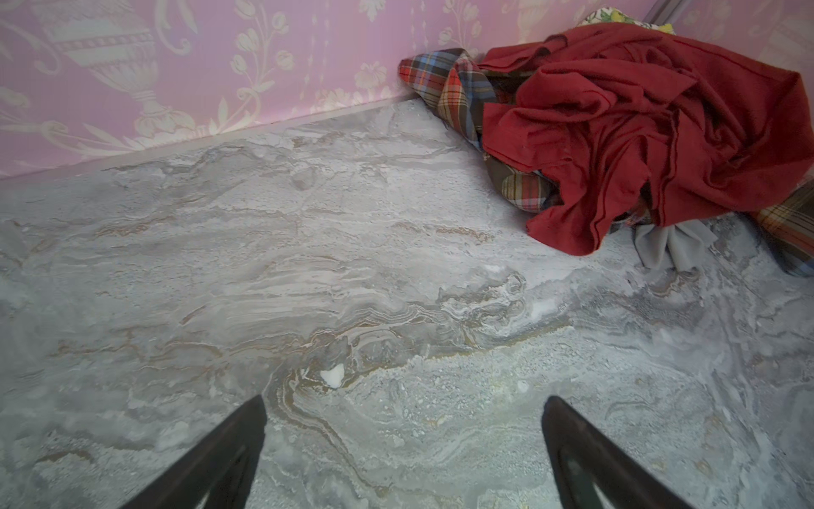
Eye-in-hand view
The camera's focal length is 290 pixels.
To move the grey cloth at (671, 246) away from the middle of the image, do I slide it left or right?
a. left b. right
Answer: b
After spinning the image a half circle, would the grey cloth at (671, 246) lie right or left of centre?
a. right b. left
Answer: b
